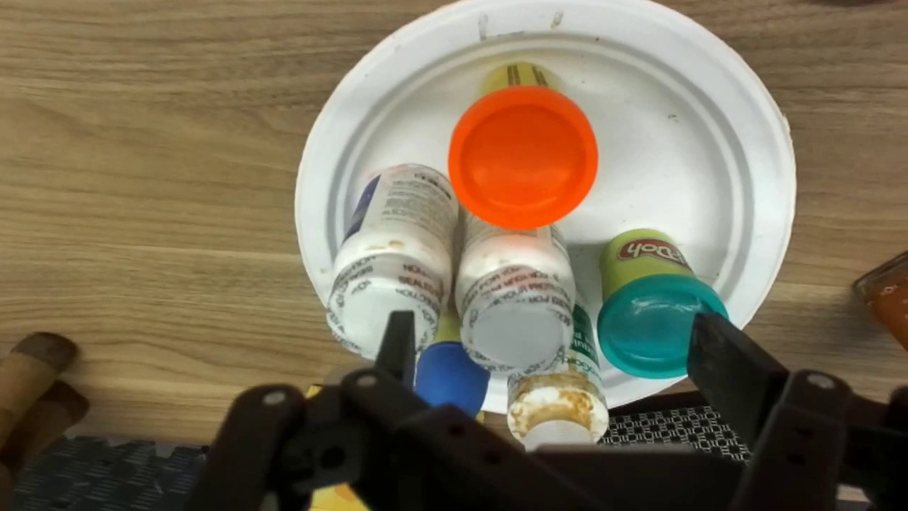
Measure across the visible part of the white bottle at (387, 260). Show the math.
Physical span ≈ 4.1 cm
Opposite edges: (338, 252), (451, 271)
Apparent span = sqrt((451 - 338)^2 + (271 - 252)^2) = 115 px
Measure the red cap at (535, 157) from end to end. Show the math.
Physical span ≈ 5.0 cm
Opposite edges: (449, 157), (597, 157)
Apparent span = 597 - 449 = 148 px
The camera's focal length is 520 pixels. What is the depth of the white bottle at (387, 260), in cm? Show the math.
Depth = focal length * physical span / apparent span = 520 * 4.1 / 115 = 18.5 cm
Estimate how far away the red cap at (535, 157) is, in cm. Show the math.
Depth = focal length * physical span / apparent span = 520 * 5.0 / 148 = 17.6 cm
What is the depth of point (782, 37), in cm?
19.7
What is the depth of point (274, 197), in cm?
25.5
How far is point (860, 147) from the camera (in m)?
0.217
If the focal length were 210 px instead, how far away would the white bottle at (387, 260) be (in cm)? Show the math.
Depth = focal length * physical span / apparent span = 210 * 4.1 / 115 = 7.5 cm
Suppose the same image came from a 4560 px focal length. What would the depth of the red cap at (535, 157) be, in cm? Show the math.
Depth = focal length * physical span / apparent span = 4560 * 5.0 / 148 = 154.1 cm
